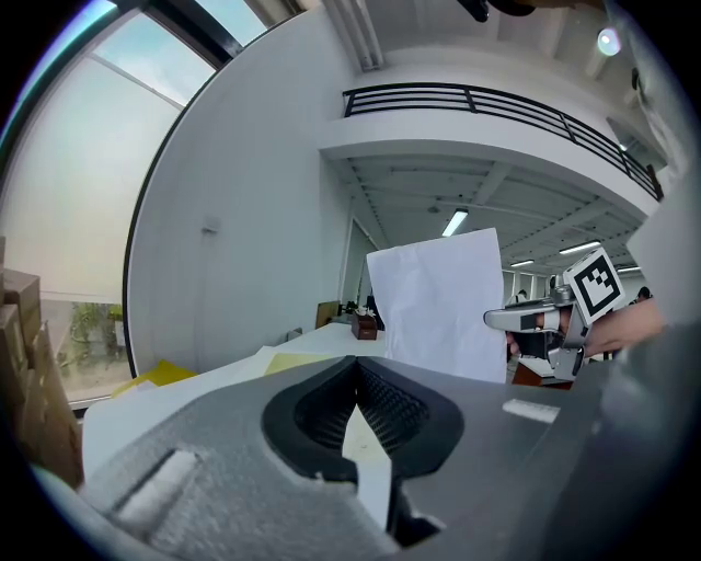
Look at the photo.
**hey which is further back, the surface at (486,232) or the surface at (469,222)**
The surface at (469,222) sits farther back.

**Looking at this photo, what's the depth of the surface at (225,161) (feet)?**
2.3 ft from the camera.

**Give me the range from the camera to the surface at (460,221). Use feet.**
Around 8.1 ft.

**Could you estimate how far the surface at (231,179) is from the camera (feet)?**
The depth is 2.5 ft.

**What is the distance between the camera and the surface at (487,190) (feet)?**
Depth: 5.6 ft.

